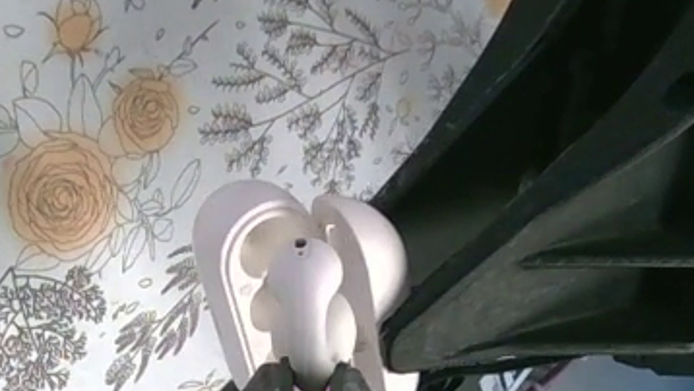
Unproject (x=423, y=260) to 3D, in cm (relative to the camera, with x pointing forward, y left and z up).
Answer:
(20.6, -1.9, -1.6)

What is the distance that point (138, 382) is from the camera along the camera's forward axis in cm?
30.6

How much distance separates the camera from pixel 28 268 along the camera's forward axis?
0.27 meters

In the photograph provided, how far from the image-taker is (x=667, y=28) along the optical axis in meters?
0.20

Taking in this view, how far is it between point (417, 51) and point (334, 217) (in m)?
0.24

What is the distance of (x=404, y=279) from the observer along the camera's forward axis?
0.18 metres

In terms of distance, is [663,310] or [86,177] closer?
[663,310]

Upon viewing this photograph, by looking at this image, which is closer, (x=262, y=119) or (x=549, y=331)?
(x=549, y=331)

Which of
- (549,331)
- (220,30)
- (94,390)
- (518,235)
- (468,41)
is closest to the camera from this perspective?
(518,235)

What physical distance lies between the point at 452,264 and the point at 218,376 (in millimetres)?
185

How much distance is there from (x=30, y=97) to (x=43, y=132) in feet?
0.04

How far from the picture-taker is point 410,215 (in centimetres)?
19.8

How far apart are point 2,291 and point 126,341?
53mm

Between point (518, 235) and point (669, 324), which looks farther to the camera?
point (669, 324)

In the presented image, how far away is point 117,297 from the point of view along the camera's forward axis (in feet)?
0.97

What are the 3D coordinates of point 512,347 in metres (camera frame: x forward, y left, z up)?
(0.187, -0.037, -0.034)

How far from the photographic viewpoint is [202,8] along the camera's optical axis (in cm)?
30.5

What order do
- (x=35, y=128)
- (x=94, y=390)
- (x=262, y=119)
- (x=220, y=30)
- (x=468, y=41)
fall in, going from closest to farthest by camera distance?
(x=35, y=128) < (x=94, y=390) < (x=220, y=30) < (x=262, y=119) < (x=468, y=41)

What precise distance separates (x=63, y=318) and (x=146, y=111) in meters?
0.08

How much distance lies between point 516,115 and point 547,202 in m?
0.04

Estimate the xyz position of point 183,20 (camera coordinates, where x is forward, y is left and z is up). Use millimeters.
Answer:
(300, 58, 62)

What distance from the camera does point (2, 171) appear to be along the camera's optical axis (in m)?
0.26

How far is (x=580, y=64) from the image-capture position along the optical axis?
20.3 cm
